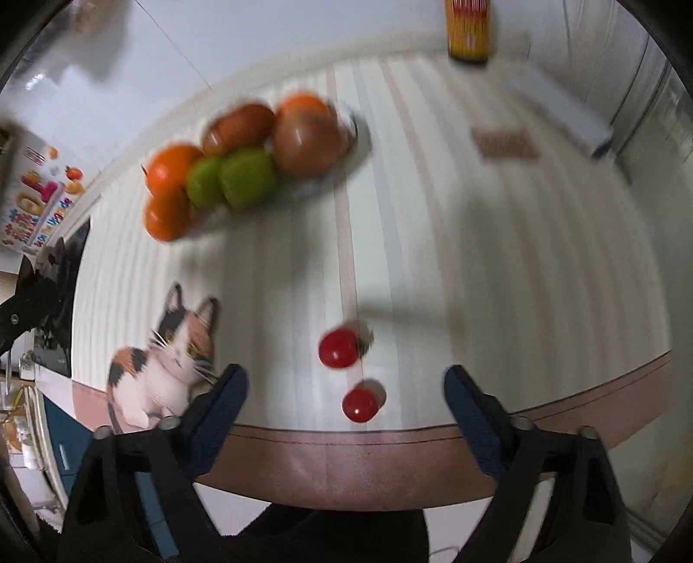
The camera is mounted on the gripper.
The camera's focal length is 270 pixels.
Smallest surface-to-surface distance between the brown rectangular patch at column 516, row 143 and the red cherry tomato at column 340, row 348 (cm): 21.3 centimetres
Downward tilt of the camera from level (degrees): 69°
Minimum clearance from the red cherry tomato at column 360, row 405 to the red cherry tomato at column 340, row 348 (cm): 1.7 centimetres
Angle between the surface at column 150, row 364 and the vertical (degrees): 90°
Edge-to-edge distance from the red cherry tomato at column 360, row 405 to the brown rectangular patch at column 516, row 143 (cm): 24.2 centimetres
